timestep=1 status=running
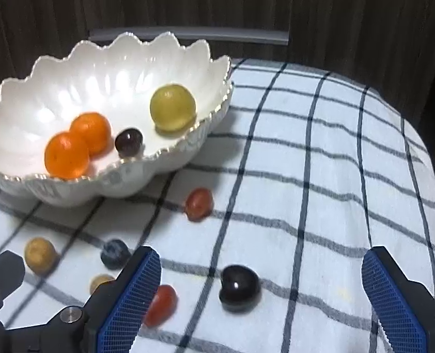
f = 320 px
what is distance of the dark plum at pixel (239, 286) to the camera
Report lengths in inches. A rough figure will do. About 7 inches from the camera.
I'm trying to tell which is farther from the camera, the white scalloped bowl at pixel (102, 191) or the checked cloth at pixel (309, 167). It's the checked cloth.
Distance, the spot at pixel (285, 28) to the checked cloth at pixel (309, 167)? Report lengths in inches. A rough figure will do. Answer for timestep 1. Around 22 inches.
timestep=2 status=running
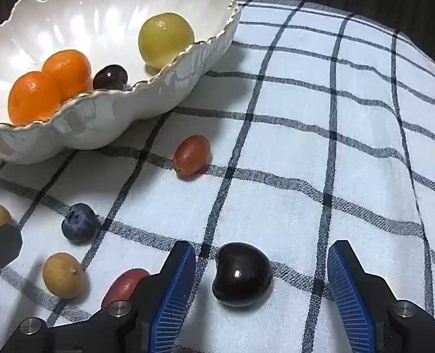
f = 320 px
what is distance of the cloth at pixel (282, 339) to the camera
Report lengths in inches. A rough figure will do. That's 5 inches.
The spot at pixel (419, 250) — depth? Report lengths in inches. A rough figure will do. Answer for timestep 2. Somewhere near 5 inches.
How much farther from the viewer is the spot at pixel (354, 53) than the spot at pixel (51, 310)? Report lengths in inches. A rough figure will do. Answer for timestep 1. I'd say 21 inches.
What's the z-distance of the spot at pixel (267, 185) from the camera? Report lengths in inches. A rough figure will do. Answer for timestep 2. The camera is 7 inches from the spot at pixel (267, 185).
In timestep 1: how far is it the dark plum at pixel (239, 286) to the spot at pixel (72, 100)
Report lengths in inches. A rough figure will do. That's roughly 13 inches.
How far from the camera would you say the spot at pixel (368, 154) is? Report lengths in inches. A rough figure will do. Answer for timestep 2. The camera is 7 inches from the spot at pixel (368, 154).
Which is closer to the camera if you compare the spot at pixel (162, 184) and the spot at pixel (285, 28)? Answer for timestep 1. the spot at pixel (162, 184)
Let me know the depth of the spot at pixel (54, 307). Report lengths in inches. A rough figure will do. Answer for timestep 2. About 5 inches.
